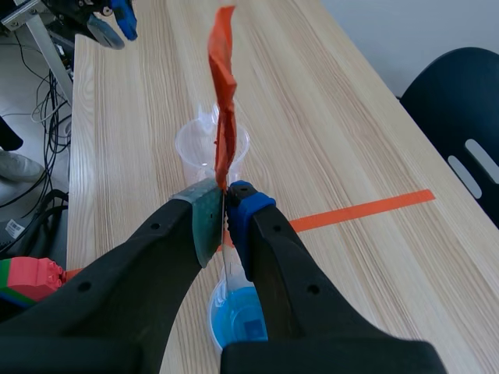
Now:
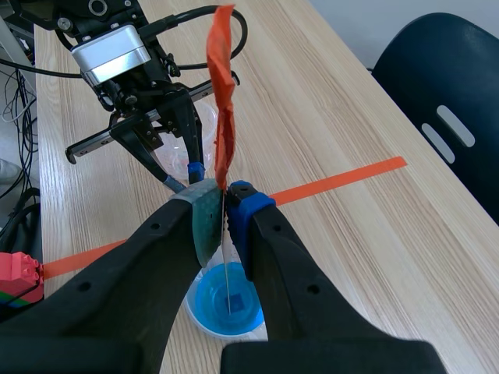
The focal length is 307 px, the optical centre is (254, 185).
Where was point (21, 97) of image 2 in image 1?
[51, 99]
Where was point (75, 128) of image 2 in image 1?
[106, 137]
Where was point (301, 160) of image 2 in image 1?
[327, 186]
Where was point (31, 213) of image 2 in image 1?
[53, 215]
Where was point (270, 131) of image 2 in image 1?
[298, 154]
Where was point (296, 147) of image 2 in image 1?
[323, 172]
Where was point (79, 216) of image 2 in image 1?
[105, 225]
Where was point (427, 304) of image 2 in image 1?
[453, 348]
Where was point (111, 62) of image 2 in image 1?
moved
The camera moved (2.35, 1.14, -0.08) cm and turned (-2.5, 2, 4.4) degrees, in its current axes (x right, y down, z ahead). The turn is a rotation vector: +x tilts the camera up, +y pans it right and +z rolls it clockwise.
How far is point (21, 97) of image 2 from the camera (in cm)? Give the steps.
In image 1: (51, 99)
Lens distortion: small
Without the rotation = (51, 99) rotated by (2.5, -2, -4.4) degrees = (26, 99)
Parallax in x = 26 − 21 = 5 px, too small to triangulate
Depth ≈ 117.2 cm
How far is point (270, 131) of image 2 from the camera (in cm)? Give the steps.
In image 1: (298, 154)
Lens distortion: small
Without the rotation = (298, 154) rotated by (2.5, -2, -4.4) degrees = (284, 138)
Parallax in x = 284 − 270 = 14 px
Pixels from centre = 284 − 254 = 30 px
Depth = (focal length × move right − pixels from centre × move ahead) ÷ parallax = (307 × 2.35 − 30 × (-0.08)) ÷ 14 = (721.45 − (-2.4)) ÷ 14 = 723.85 ÷ 14 = 51.7 cm
